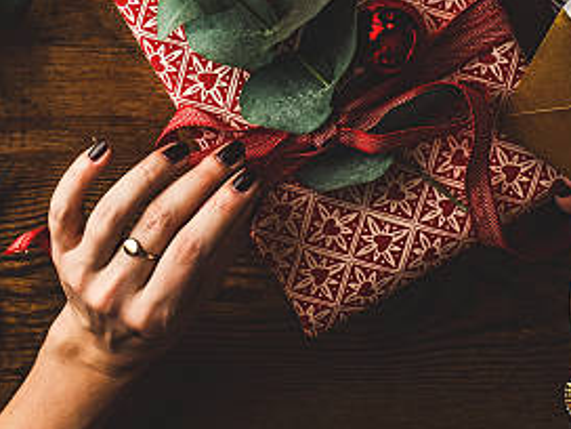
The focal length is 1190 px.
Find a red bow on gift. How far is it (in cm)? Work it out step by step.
Position in the image: (383, 118)
Endpoints: (9, 244), (492, 93)
Span in the image = sqrt((492 - 9)^2 + (244 - 93)^2) = 506 px
Real span ≈ 28.3 cm
Distance = focal length * real span / span in the image = 1190 * 28.3 / 506 = 66.6 cm
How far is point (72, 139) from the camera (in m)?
0.756
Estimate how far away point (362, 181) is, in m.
0.657
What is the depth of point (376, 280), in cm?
68.8
